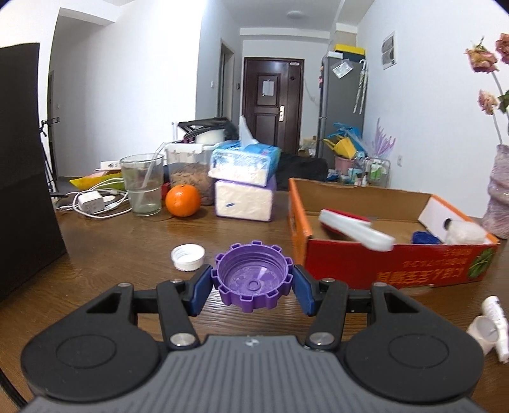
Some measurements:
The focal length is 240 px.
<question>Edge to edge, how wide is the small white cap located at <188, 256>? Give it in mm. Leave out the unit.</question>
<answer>42</answer>
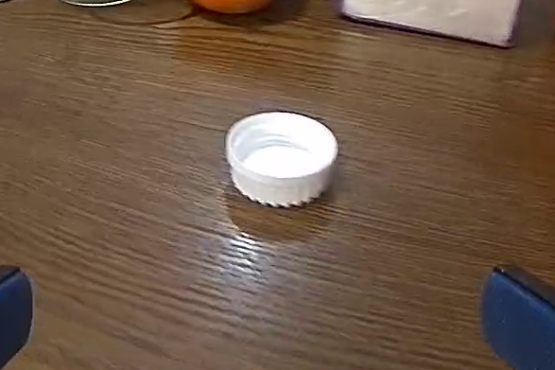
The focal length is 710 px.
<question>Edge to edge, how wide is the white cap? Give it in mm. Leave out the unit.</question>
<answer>41</answer>
